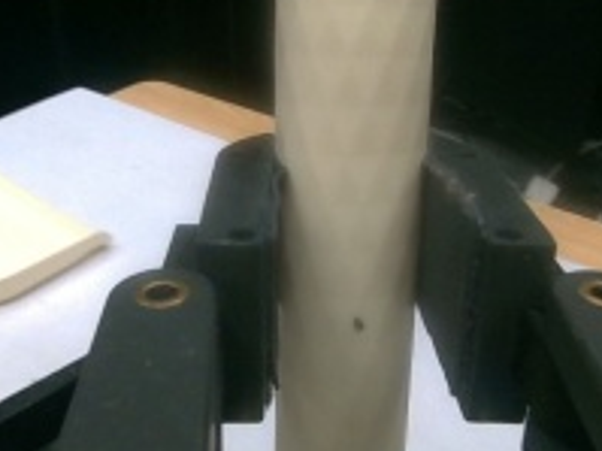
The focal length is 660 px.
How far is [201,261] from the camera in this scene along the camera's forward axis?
0.078m

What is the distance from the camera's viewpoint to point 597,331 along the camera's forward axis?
67 mm

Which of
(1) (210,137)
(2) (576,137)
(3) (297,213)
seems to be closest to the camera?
(3) (297,213)

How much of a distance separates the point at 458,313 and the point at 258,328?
0.081ft

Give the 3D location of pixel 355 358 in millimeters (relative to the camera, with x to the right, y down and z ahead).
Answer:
(8, 19, 98)

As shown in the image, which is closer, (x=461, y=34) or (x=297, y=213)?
(x=297, y=213)

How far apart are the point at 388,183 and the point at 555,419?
1.42 inches

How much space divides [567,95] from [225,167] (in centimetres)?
181.4

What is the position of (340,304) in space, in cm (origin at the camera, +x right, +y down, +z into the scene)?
(0.6, 1.1, 9.6)

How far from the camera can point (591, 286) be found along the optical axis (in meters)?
0.075

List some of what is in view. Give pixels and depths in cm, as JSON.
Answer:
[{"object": "handle", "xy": [355, 249], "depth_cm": 9.4}]

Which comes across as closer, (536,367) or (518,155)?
(536,367)

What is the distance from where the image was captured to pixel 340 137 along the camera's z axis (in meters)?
0.090

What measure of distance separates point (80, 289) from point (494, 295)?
36.5 cm

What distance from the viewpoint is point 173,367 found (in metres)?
0.062

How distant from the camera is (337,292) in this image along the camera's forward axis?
95mm

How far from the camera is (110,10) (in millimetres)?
1309

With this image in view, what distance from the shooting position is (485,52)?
6.052 feet
